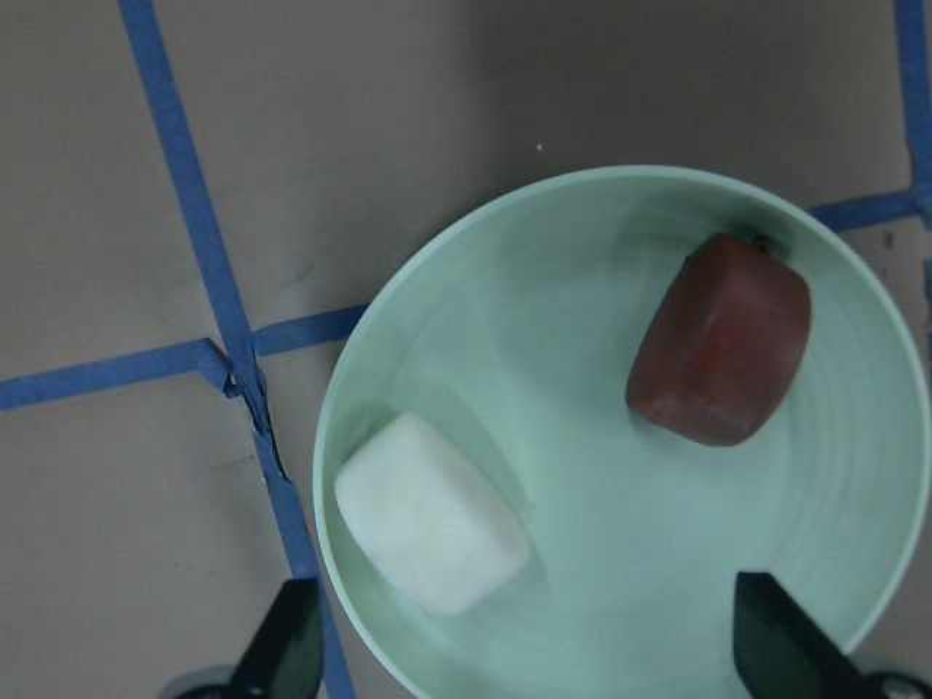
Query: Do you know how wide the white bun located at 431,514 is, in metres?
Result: Around 0.044 metres.
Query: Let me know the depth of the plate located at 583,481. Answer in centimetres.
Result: Around 22.8 centimetres.
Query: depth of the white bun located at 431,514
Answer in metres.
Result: Around 0.204 metres.
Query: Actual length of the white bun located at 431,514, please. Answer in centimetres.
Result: Around 6.3 centimetres.
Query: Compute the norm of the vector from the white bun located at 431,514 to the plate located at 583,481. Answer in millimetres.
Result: Around 55 millimetres.
